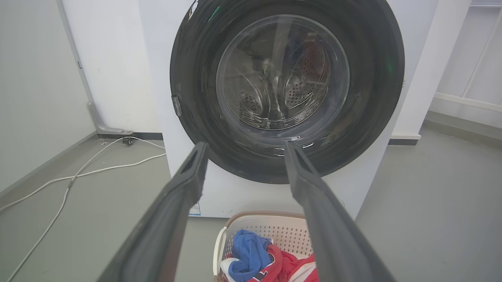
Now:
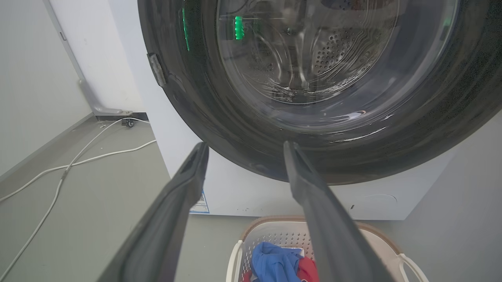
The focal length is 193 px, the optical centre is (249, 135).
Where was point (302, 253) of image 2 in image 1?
[272, 241]
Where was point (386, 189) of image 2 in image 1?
[335, 193]
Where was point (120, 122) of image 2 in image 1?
[121, 140]
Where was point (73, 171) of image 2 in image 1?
[78, 181]
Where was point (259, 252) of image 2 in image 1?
[238, 234]
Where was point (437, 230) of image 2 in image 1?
[382, 230]
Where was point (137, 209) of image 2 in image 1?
[138, 213]
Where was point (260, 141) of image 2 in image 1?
[241, 154]
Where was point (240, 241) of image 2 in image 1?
[225, 227]
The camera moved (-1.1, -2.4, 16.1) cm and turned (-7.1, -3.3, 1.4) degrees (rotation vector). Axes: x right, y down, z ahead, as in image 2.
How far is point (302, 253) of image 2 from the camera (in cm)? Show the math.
Match in image 1: (272, 241)
Lens distortion: small
Corrected for the turn = (272, 241) rotated by (7.1, 3.3, -1.4) degrees = (284, 212)
Disparity in y = 212 − 253 = -41 px
Pixels from centre = 212 − 135 = 77 px
Depth = (focal length × move down − pixels from centre × move ahead) ÷ disparity = (193 × (-2.4) − 77 × 16.1) ÷ (-41) = (-463.2 − 1239.7) ÷ (-41) = -1702.9 ÷ (-41) = 41.5 cm
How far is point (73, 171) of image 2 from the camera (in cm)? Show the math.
Match in image 1: (78, 181)
Lens distortion: too large to triangulate
Estimated depth ≈ 77.3 cm
